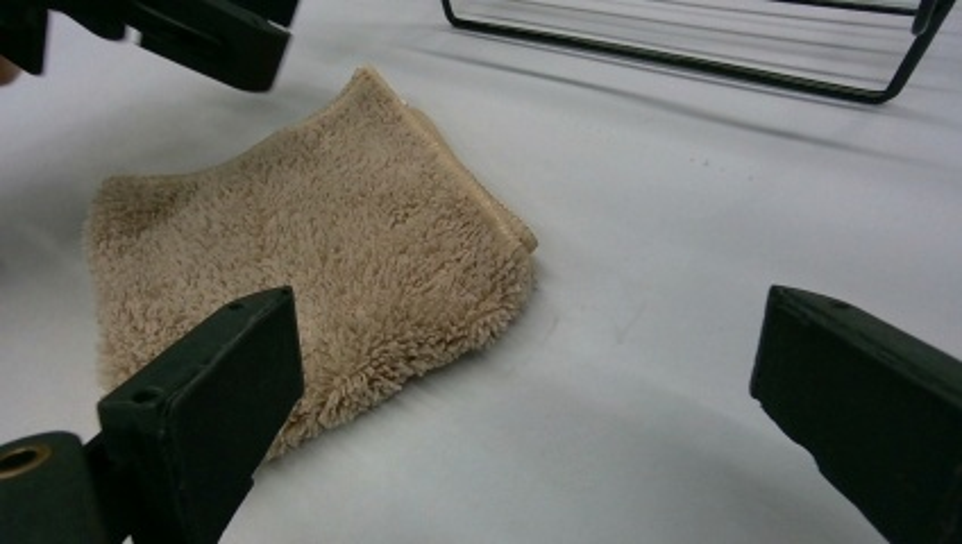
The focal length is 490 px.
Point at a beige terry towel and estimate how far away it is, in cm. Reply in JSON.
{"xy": [346, 214], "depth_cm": 16.7}
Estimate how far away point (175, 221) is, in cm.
18.1
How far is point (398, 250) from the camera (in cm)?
15.3
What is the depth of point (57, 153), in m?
0.262
